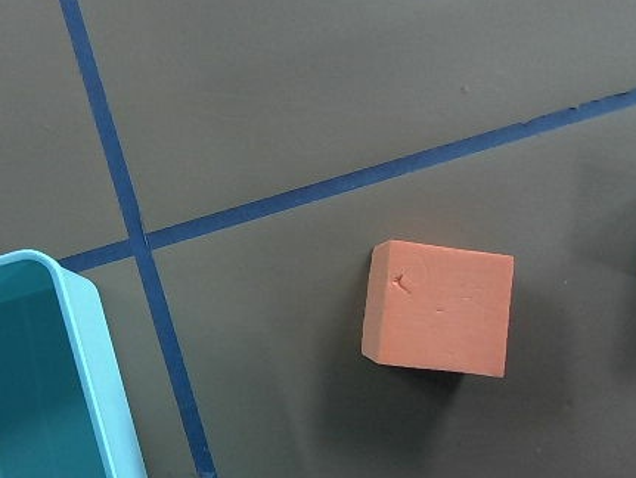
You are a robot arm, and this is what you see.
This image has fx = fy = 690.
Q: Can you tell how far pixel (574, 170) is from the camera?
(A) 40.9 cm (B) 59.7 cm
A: A
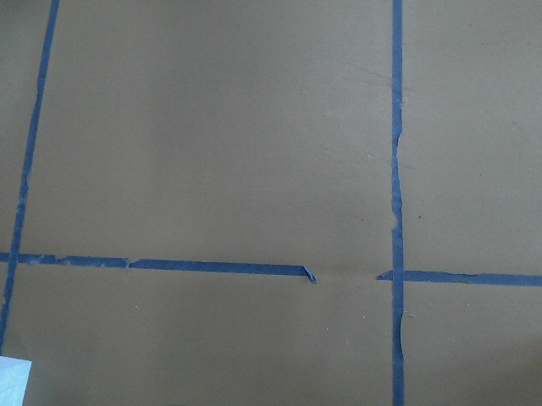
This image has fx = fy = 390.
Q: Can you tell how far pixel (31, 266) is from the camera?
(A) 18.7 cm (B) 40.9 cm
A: B
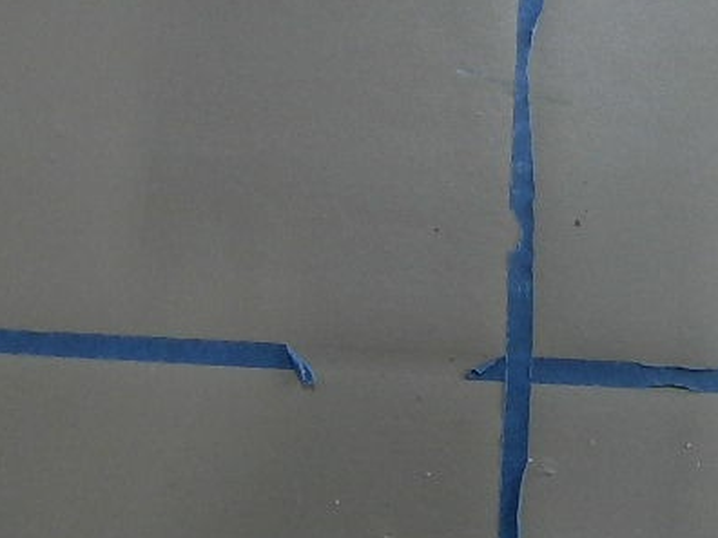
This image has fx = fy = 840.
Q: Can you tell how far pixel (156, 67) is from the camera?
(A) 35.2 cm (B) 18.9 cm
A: A
